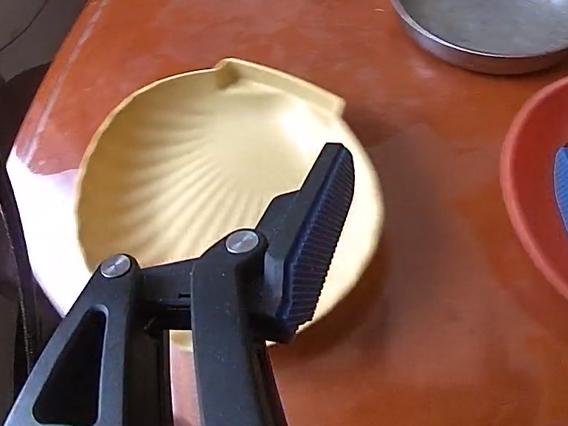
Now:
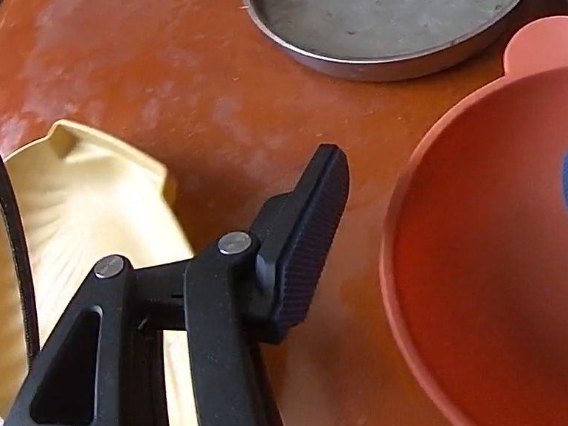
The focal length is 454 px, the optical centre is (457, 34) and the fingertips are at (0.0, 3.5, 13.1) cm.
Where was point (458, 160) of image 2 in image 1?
[545, 126]
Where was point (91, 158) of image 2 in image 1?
[251, 92]
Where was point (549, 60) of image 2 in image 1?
out of view
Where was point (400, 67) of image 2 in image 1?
[507, 63]
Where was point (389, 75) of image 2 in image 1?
[493, 68]
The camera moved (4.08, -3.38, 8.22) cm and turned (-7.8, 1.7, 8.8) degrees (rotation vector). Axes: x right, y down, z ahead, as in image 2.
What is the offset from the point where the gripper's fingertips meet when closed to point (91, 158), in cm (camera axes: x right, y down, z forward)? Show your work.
Same point in image 1: (251, 92)
Lens distortion: too large to triangulate
Depth by eye ~ 13.6 cm
Right of the camera ~ -15.1 cm
Down from the camera ~ 5.1 cm
From the fingertips = (right, down, depth) - fingertips = (-15.1, 5.1, 13.6) - (0.0, 3.5, 13.1) = (-15.1, 1.6, 0.5) cm
Between the fingers? no
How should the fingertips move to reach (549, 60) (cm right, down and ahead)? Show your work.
Same point in image 1: out of view, so can't triangulate
Depth by eye ~ 15.3 cm
Right of the camera = (x - centre x) * depth / focal length = (549 - 457) * 15.3 / 454 = 3.1 cm
Down from the camera = (y - centre y) * depth / focal length = (60 - 34) * 15.3 / 454 = 0.9 cm
From the fingertips = (right, down, depth) - fingertips = (3.1, 0.9, 15.3) - (0.0, 3.5, 13.1) = (3.1, -2.6, 2.2) cm
Between the fingers? no
